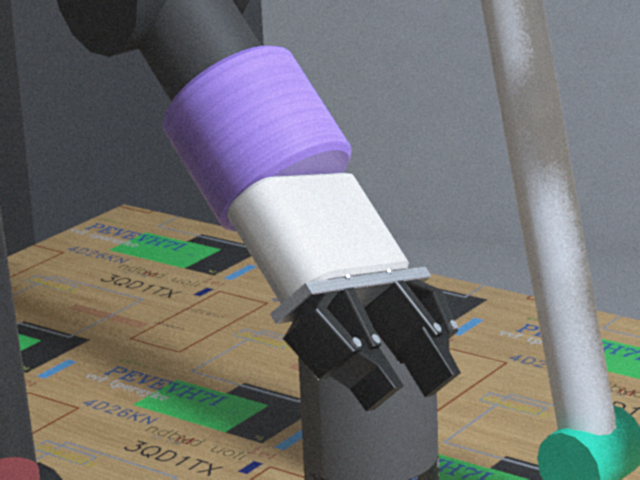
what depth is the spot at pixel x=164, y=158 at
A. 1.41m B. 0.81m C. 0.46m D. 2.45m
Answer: D
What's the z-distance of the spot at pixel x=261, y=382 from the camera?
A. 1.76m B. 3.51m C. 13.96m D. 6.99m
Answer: A
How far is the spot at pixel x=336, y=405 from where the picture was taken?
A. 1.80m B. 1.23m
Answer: B
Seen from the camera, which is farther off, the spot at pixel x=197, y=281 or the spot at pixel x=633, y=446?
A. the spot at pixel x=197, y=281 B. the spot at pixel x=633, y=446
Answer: A
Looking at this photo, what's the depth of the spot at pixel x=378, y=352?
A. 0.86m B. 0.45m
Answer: A
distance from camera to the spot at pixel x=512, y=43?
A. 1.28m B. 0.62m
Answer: A
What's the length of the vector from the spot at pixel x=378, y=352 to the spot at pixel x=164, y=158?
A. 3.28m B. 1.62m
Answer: B
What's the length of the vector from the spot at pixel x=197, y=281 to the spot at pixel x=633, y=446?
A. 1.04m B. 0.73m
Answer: B
